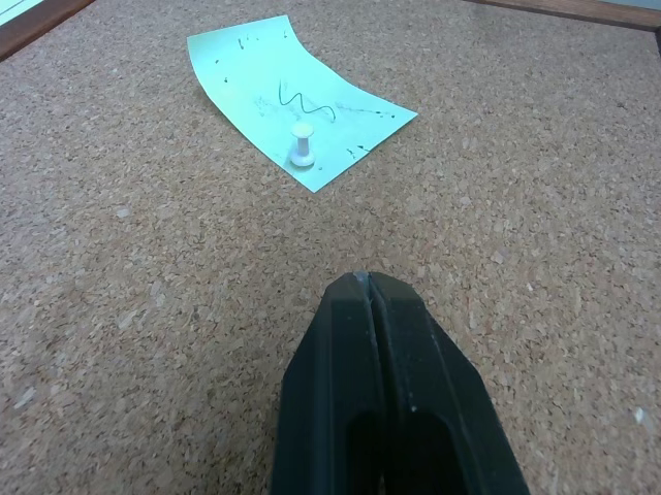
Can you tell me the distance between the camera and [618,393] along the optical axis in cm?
9.2

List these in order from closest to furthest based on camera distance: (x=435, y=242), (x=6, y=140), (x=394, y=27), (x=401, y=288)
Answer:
(x=401, y=288) → (x=435, y=242) → (x=6, y=140) → (x=394, y=27)

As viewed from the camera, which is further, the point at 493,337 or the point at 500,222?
the point at 500,222

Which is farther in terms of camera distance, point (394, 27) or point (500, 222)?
point (394, 27)

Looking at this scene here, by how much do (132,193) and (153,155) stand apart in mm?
17

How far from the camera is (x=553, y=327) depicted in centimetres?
10.1

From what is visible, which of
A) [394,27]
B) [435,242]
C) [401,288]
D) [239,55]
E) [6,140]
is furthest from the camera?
[394,27]

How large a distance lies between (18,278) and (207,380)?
0.061 m

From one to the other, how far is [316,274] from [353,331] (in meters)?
0.040

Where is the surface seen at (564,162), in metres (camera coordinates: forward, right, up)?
(0.136, 0.079, 0.029)

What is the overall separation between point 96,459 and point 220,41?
0.480 ft

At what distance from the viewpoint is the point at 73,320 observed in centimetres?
10.0

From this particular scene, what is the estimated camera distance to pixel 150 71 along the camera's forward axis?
6.40 inches

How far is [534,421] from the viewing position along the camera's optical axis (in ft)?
0.291

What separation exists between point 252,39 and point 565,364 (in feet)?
0.522

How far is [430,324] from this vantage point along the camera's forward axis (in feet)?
0.249

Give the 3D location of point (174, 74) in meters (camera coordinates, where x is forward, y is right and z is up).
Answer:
(0.162, -0.063, 0.070)

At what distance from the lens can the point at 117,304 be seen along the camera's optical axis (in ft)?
0.338

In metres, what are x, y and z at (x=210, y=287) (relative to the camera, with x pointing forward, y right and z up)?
(0.106, -0.031, -0.010)

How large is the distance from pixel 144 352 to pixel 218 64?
11.3cm

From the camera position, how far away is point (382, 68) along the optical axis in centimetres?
16.7

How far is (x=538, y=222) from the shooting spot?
0.397ft
